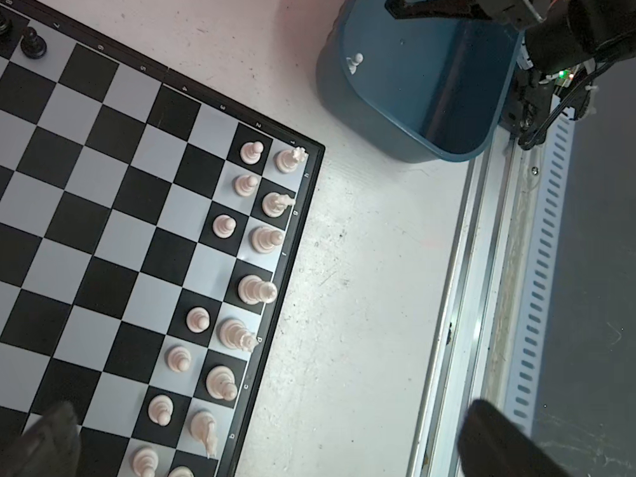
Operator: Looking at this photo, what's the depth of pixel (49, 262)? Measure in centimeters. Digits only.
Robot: 26.1
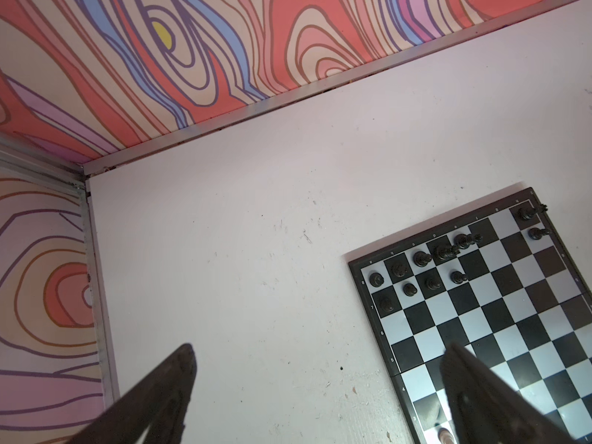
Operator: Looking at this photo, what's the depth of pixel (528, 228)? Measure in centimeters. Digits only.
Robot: 31.5
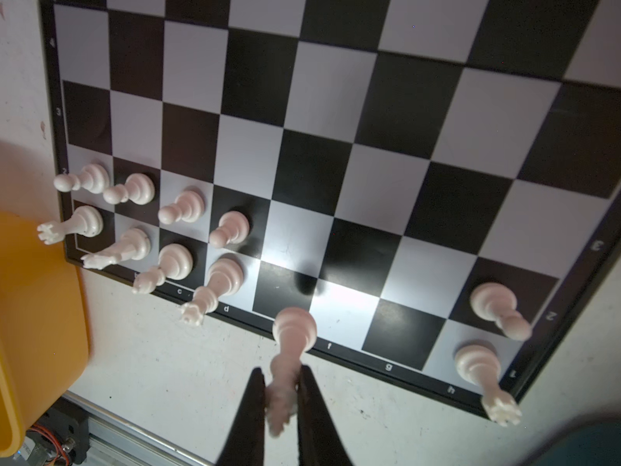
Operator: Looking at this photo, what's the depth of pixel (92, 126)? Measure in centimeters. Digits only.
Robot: 13.0
